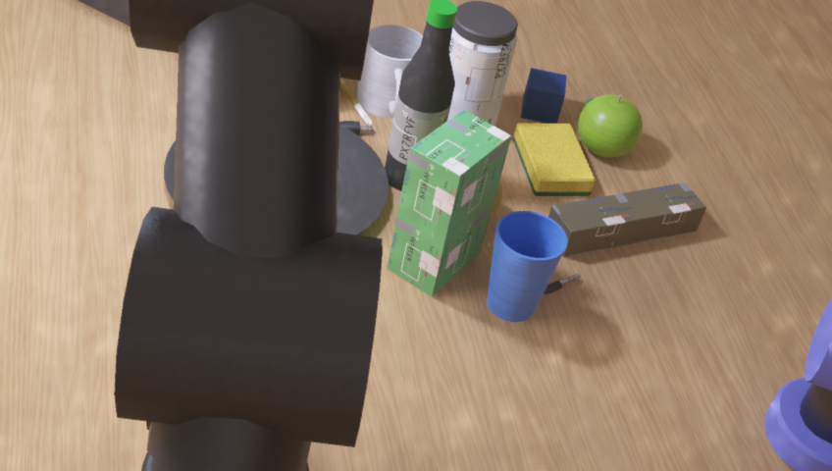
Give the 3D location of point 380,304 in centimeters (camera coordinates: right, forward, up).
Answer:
(-3.7, 123.9, -7.1)

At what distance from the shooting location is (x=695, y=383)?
122.8 cm

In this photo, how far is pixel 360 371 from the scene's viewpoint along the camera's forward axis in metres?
0.563

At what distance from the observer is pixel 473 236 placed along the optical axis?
1.272 m

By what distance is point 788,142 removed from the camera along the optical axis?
1.582 m

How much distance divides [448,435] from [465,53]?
18.88 inches

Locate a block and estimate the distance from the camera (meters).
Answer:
[544, 96], 1.501 meters

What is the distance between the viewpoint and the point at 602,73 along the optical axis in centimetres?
163.5

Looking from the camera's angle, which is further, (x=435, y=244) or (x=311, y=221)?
(x=435, y=244)

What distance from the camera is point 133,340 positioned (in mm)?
554

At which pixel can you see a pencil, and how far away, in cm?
[355, 103], 148.1 cm

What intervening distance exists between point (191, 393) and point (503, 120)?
1.000 meters

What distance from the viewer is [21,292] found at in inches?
46.17

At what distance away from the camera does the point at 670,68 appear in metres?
1.673

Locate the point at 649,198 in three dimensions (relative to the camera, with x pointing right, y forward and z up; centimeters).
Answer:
(26.8, 138.1, 4.2)

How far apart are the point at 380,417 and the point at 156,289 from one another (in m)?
0.597

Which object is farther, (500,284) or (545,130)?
(545,130)

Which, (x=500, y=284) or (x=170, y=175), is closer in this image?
(x=500, y=284)

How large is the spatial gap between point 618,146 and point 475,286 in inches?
11.70
